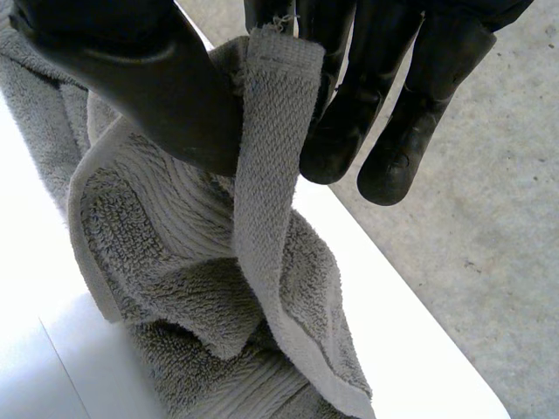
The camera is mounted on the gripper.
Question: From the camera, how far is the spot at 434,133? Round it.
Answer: 57 centimeters.

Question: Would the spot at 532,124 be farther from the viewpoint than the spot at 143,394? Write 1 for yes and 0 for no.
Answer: 1

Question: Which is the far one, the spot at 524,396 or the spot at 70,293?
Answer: The spot at 524,396.

